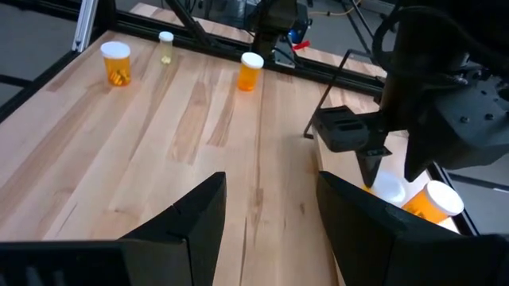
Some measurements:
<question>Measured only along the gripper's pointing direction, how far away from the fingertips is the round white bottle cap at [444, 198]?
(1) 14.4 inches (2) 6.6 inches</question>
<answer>(2) 6.6 inches</answer>
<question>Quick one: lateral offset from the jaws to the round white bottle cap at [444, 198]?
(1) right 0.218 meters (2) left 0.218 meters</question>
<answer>(1) right 0.218 meters</answer>
